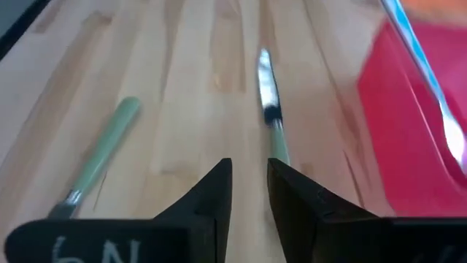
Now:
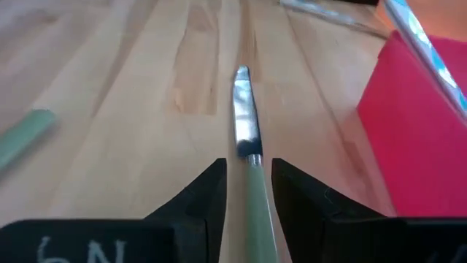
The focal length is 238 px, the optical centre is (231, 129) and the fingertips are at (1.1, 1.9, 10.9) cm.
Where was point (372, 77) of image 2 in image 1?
[368, 61]
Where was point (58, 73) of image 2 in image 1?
[127, 68]
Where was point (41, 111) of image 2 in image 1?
[130, 98]
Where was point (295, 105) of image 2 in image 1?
[307, 80]
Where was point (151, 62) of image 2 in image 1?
[192, 52]
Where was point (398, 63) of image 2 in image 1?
[387, 50]
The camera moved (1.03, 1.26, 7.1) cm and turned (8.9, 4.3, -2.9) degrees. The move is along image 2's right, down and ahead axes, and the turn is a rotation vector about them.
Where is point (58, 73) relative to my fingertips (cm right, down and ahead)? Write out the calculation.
Same point in image 1: (127, 68)
Lens distortion: small
Without the rotation = (127, 68) rotated by (-8.9, -4.3, 2.9) degrees = (111, 99)
Disparity in x = 111 - 58 = 53 px
Pixels from centre = 111 - 231 = -120 px
Depth = (focal length * move right - pixels from centre * move ahead) / disparity = (238 * 1.03 - (-120) * 7.1) / 53 = (245.14 - (-852)) / 53 = 1097.14 / 53 = 20.7 cm
Right of the camera ~ -15.3 cm
Down from the camera ~ -5.0 cm
Offset = (right, down, depth) - fingertips = (-15.3, -5.0, 20.7) - (1.1, 1.9, 10.9) = (-16.4, -6.9, 9.8) cm
Between the fingers? no
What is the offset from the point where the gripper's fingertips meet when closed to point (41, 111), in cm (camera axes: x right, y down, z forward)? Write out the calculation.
Same point in image 1: (130, 98)
Lens distortion: small
Without the rotation = (130, 98) rotated by (-8.9, -4.3, 2.9) degrees = (110, 129)
Disparity in x = 110 - 41 = 69 px
Pixels from centre = 110 - 231 = -121 px
Depth = (focal length * move right - pixels from centre * move ahead) / disparity = (238 * 1.03 - (-121) * 7.1) / 69 = (245.14 - (-859.1)) / 69 = 1104.24 / 69 = 16.0 cm
Right of the camera ~ -13.0 cm
Down from the camera ~ -1.2 cm
Offset = (right, down, depth) - fingertips = (-13.0, -1.2, 16.0) - (1.1, 1.9, 10.9) = (-14.1, -3.1, 5.1) cm
Between the fingers? no
